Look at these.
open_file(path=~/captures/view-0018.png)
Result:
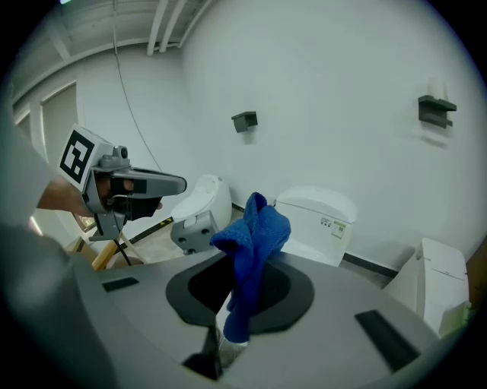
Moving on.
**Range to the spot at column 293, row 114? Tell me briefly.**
Its depth is about 57.1cm.

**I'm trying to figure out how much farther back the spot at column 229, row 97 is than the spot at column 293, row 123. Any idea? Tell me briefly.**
Something like 20.5cm.

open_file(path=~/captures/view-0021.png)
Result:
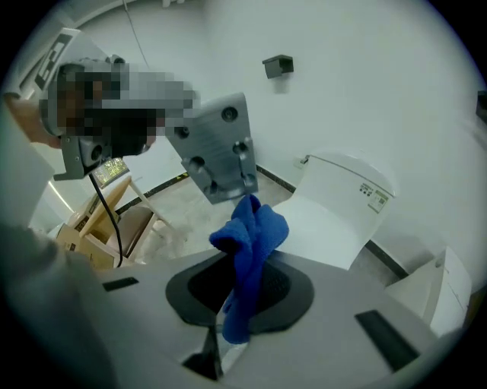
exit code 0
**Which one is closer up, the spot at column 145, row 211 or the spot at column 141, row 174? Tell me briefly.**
Should be the spot at column 145, row 211.

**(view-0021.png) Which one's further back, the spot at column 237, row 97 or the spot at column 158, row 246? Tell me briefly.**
The spot at column 158, row 246 is further.

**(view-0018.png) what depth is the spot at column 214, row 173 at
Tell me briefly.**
153.1cm from the camera.

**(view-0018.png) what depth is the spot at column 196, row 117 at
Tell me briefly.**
Roughly 126.8cm.

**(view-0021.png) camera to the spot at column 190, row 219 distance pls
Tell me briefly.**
Maybe 109.8cm.

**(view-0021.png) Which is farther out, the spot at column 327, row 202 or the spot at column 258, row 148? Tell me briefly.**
Looks like the spot at column 258, row 148.

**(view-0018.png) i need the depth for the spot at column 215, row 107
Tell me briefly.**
97.6cm.

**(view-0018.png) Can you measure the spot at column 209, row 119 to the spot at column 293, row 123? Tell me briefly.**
Roughly 96.2cm.

